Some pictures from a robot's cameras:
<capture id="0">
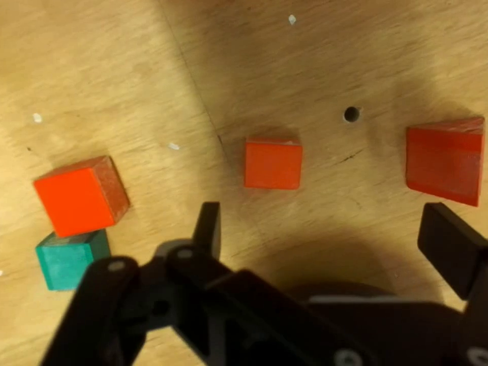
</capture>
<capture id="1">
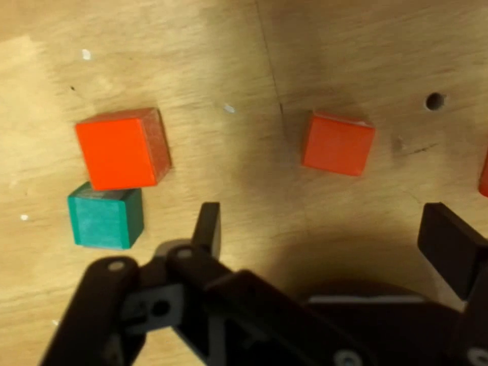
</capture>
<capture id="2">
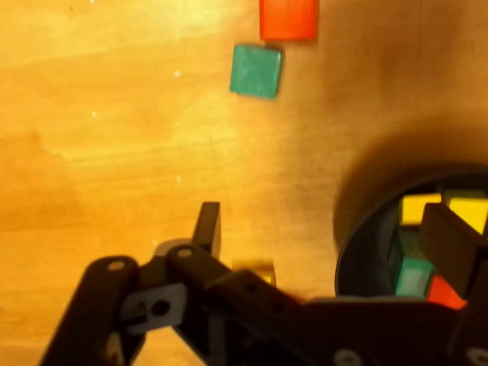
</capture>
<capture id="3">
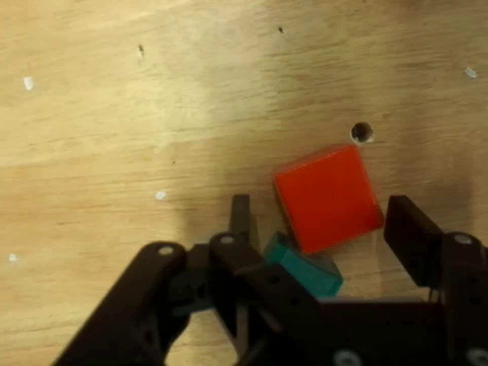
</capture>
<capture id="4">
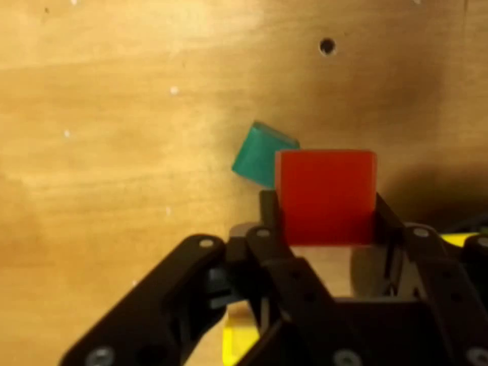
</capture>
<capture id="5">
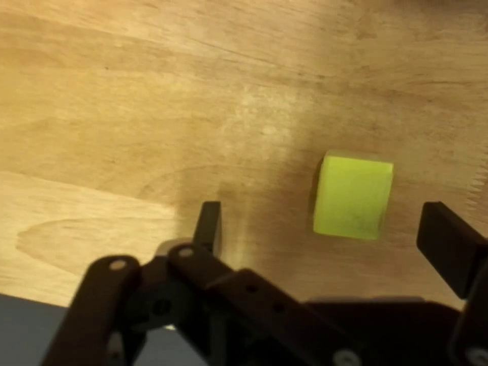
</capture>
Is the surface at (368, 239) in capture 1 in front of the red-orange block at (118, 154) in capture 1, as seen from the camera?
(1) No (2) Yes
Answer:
(1)
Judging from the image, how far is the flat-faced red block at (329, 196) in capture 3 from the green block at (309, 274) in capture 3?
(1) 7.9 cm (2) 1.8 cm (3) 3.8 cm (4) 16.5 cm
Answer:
(3)
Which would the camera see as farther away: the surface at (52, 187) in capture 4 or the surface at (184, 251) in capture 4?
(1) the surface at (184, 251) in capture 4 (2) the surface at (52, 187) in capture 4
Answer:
(2)
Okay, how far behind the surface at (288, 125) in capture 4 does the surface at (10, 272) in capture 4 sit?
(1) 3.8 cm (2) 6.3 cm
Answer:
(2)
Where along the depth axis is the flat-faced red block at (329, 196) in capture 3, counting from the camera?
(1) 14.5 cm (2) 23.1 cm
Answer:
(1)
